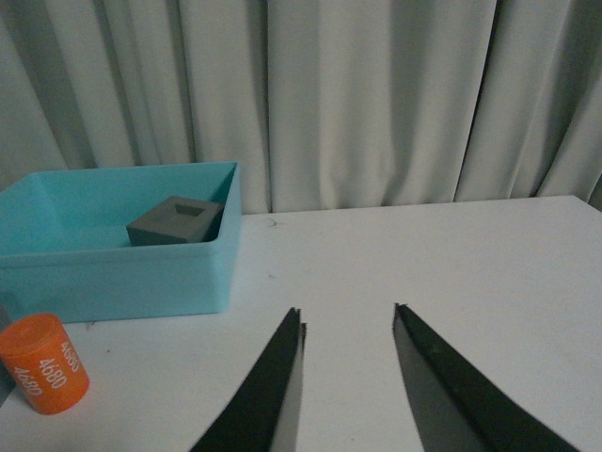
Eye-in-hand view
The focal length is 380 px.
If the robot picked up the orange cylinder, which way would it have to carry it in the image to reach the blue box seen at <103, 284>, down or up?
up
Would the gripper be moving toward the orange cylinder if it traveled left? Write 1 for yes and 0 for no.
1
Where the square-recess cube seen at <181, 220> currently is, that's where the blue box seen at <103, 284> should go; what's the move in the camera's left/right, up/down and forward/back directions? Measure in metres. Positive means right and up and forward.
(0.065, 0.071, 0.061)
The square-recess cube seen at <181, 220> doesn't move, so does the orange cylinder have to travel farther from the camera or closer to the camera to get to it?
farther
